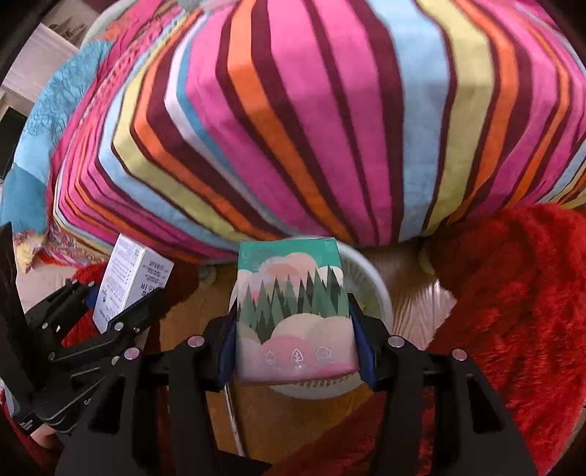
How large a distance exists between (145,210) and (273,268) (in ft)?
0.666

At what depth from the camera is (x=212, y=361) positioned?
0.070 metres

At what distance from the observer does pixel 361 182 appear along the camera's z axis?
183 mm

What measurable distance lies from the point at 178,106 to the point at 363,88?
0.120 metres

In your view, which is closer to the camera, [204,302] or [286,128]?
[286,128]

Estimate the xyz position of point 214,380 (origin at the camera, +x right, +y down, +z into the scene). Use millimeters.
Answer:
(-28, 47, 62)

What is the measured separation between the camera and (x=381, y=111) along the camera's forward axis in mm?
114

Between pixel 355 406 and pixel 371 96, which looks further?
pixel 355 406

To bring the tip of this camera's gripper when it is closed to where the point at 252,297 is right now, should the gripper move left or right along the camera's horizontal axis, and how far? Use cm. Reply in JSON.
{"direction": "left", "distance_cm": 2.2}

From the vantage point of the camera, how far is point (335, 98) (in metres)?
0.110

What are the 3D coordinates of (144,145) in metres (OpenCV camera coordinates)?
(-0.124, -0.079, 0.140)

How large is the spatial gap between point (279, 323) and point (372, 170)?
0.449ft

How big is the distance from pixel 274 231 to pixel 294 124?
0.173 meters

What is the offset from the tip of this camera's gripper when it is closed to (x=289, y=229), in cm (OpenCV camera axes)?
(-1.0, -5.1, 14.7)

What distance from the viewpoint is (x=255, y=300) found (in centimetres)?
10.4

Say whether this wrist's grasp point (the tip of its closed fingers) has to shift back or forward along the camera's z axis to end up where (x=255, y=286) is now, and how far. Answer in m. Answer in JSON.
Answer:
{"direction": "back", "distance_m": 0.020}

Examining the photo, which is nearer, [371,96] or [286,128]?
[371,96]

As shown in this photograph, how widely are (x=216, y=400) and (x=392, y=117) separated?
32.52 inches

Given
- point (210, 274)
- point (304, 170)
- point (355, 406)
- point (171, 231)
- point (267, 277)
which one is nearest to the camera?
point (267, 277)

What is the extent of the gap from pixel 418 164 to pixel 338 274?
11.9 centimetres

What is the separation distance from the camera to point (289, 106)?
0.116 m

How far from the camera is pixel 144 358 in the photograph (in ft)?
0.210

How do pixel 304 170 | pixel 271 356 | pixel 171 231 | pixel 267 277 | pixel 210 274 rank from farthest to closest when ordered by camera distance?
pixel 210 274 > pixel 171 231 > pixel 304 170 > pixel 267 277 > pixel 271 356

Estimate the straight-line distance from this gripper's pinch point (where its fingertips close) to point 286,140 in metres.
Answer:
0.106

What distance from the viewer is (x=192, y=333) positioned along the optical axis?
640mm

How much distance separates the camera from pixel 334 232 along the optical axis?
0.301m

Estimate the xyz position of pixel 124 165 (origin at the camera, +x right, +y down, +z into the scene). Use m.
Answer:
(-0.161, -0.071, 0.156)
